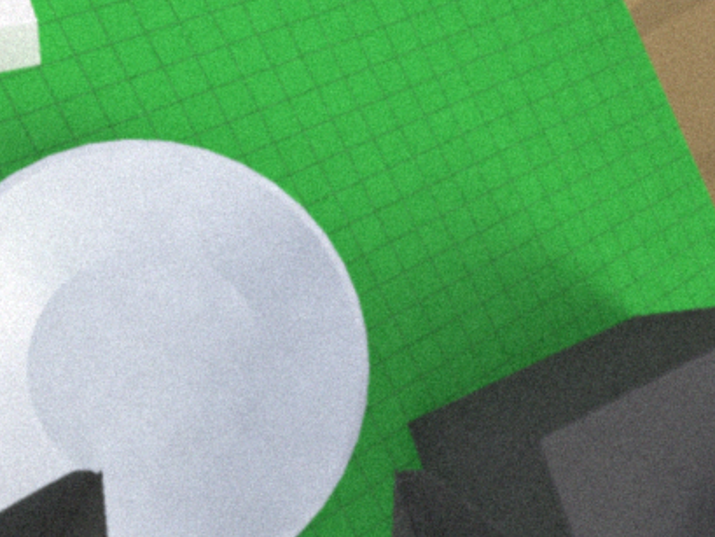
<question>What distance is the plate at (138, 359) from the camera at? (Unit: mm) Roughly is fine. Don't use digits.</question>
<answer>Two hundred sixteen millimetres.</answer>
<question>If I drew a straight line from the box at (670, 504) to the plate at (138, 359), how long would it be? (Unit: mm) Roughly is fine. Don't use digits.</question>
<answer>One hundred seventy-six millimetres.</answer>
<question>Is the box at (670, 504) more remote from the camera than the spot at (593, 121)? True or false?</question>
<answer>False.</answer>
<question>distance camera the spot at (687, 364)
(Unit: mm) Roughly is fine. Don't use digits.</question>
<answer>Two hundred seventeen millimetres.</answer>
